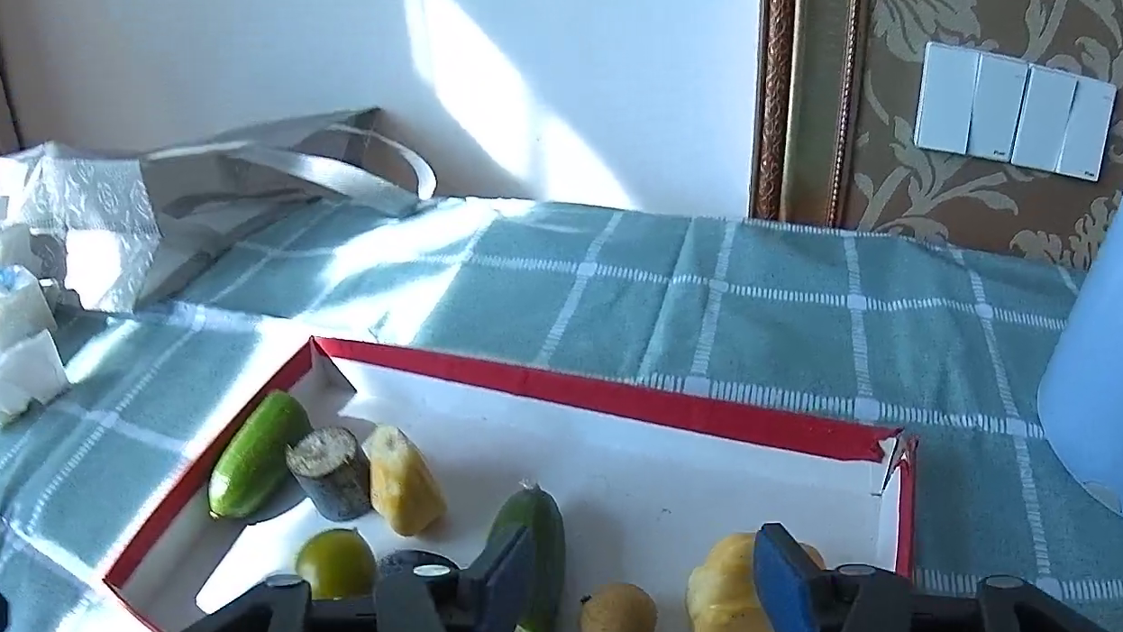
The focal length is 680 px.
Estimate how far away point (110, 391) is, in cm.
35.7
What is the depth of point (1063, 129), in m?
0.446
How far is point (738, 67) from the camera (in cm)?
56.3
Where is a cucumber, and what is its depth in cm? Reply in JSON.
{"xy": [247, 474], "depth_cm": 27.5}
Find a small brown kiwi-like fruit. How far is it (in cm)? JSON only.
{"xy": [617, 617], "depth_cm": 22.2}
